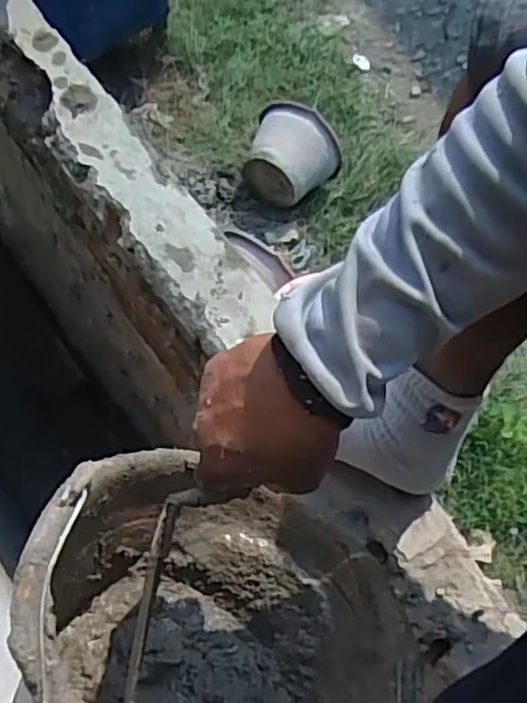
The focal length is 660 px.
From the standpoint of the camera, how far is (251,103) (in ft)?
8.143

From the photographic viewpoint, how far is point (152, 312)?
34.94 inches

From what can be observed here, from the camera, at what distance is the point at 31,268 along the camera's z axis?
73.44 inches

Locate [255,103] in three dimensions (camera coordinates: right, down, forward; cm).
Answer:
(-4.7, -86.8, 249.1)

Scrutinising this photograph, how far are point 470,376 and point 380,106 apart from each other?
7.470 ft

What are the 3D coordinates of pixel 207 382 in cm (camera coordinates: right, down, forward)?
(-3.6, 2.1, 39.7)

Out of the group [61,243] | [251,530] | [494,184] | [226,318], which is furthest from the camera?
[61,243]

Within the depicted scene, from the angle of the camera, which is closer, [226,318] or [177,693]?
[177,693]

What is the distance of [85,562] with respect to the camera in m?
0.454

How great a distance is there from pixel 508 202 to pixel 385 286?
0.062 metres

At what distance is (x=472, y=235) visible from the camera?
0.319m

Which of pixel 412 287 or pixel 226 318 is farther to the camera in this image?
pixel 226 318

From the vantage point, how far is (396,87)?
8.878ft

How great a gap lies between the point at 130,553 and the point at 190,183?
1.886 metres

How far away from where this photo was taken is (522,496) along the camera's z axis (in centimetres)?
190.3

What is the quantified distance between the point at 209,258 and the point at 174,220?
0.219ft

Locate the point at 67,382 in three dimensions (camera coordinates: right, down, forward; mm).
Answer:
(-601, 101, 1950)

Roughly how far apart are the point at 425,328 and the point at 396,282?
0.028 metres

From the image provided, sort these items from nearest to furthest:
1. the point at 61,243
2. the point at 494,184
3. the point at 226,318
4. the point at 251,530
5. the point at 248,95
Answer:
the point at 494,184 → the point at 251,530 → the point at 226,318 → the point at 61,243 → the point at 248,95

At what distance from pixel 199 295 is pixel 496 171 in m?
0.514

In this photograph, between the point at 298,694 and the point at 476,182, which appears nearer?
the point at 476,182

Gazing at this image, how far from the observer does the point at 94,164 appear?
2.851 ft

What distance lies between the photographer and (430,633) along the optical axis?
675 millimetres
